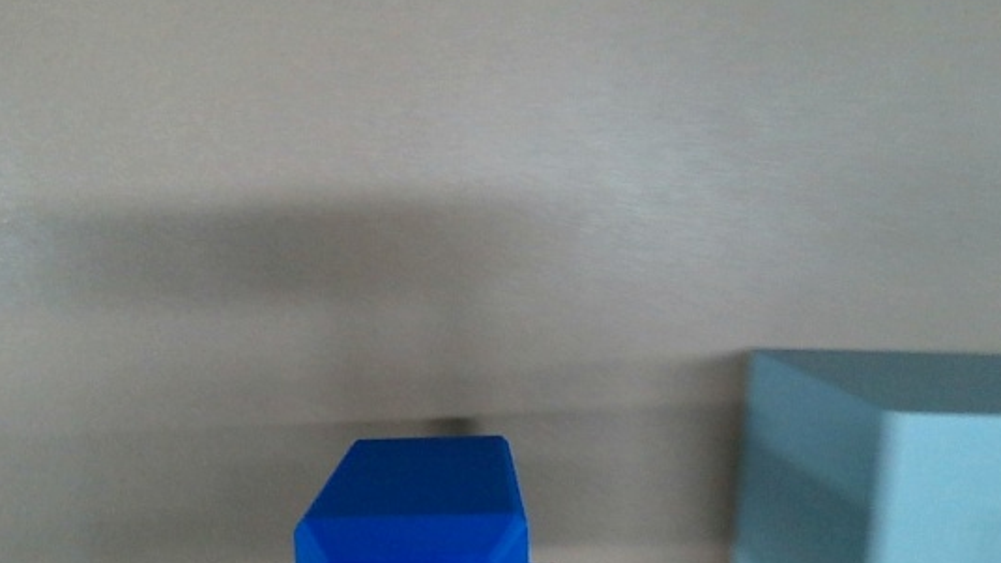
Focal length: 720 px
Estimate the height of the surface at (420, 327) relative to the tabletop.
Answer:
0.0 in
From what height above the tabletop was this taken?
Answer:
8.9 in
